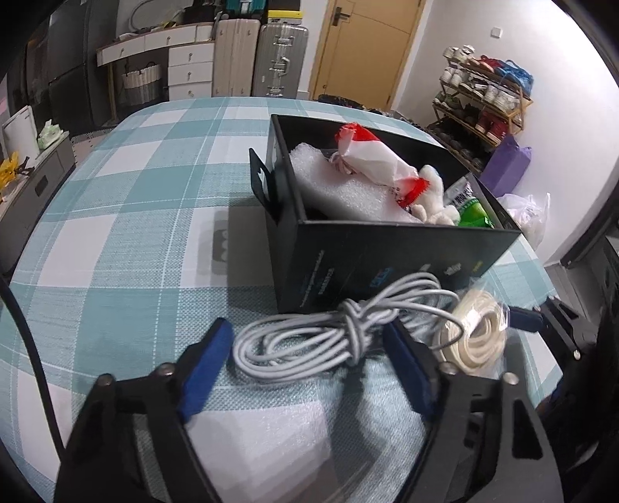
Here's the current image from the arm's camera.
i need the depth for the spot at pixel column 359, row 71 Approx. 1.765 m.
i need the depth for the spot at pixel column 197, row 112 Approx. 0.321 m.
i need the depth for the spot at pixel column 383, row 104 Approx. 2.105 m.
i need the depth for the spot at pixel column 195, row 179 Approx. 0.201 m.
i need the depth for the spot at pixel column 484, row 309 Approx. 0.136 m.
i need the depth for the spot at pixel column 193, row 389 Approx. 0.066 m.
